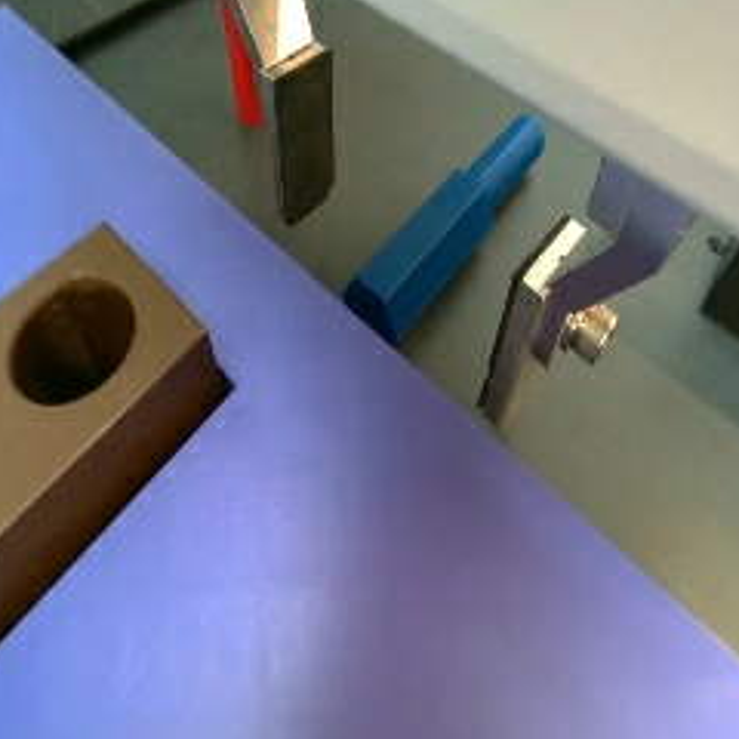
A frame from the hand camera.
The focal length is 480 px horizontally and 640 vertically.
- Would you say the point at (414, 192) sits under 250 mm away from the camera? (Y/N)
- Y.
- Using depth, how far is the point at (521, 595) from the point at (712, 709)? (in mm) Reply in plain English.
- My estimate is 26 mm.
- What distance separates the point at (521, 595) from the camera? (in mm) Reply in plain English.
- It's 70 mm away.
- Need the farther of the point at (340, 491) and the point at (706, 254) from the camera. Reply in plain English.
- The point at (706, 254), it's more distant.
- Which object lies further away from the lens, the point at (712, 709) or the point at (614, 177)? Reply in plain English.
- The point at (614, 177) is further away.
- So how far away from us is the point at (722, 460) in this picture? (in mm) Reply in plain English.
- 144 mm.
